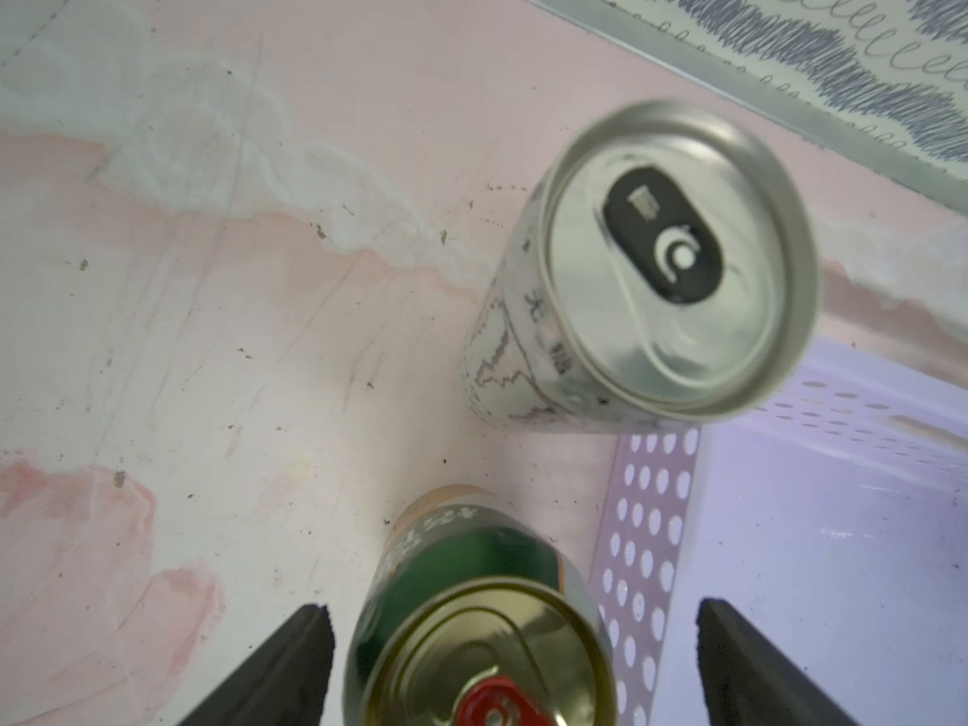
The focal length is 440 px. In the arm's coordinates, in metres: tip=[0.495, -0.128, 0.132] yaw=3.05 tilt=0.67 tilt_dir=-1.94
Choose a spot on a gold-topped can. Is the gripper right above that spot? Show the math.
Gold-topped can: pixel (479, 681)
Where the gripper would land: (514, 627)
Offset right in the image ≈ -0.007 m
Offset up in the image ≈ -0.010 m
Image right, in the arm's axes = (cos(yaw), sin(yaw)) = (cos(3.05), sin(3.05)) = (-0.996, 0.091)
Image up, in the arm's axes = (-sin(yaw), cos(yaw)) = (-0.091, -0.996)
Move = offset right × image right + offset up × image up = -0.007 × (-0.996, 0.091) + (-0.010) × (-0.091, -0.996) = (0.008, 0.009) m
Goal = tip + move = (0.495, -0.128) + (0.008, 0.009) = (0.503, -0.119) m
Distance to move = √(0.008² + 0.009²) = 0.012 m
Lined up (within 0.02 m)? 0.012 < 0.02, so yes
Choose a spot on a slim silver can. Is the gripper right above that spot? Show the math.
Slim silver can: pixel (674, 262)
Where the gripper would land: (514, 627)
Offset right in the image ≈ 0.021 m
Offset up in the image ≈ 0.065 m
Image right, in the arm's axes = (cos(yaw), sin(yaw)) = (cos(3.05), sin(3.05)) = (-0.996, 0.091)
Image up, in the arm's axes = (-sin(yaw), cos(yaw)) = (-0.091, -0.996)
Move = offset right × image right + offset up × image up = 0.021 × (-0.996, 0.091) + 0.065 × (-0.091, -0.996) = (-0.027, -0.063) m
Goal = tip + move = (0.495, -0.128) + (-0.027, -0.063) = (0.468, -0.191) m
Distance to move = √((-0.027)² + (-0.063)²) = 0.069 m
Lined up (within 0.02 m)? 0.069 ≥ 0.02, so no
